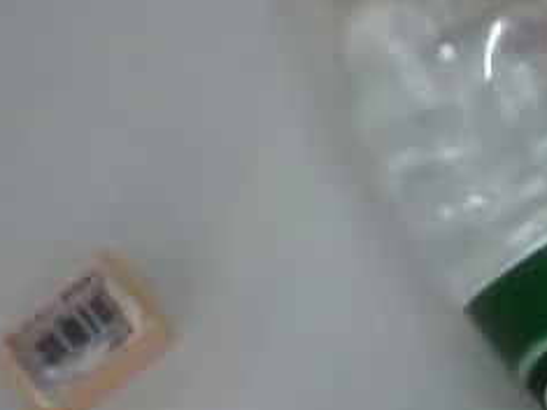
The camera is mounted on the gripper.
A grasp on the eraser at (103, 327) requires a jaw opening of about 0.8 in.
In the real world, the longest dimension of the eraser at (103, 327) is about 1.3 in.
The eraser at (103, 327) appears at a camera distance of 10.8 in.
